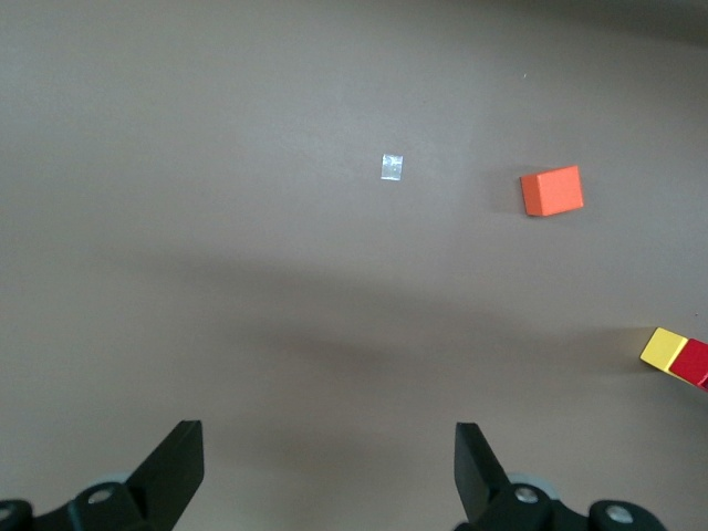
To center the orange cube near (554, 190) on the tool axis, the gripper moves 24.0cm to the right and 12.5cm up.
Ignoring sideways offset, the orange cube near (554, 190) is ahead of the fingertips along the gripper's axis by 34.7cm.
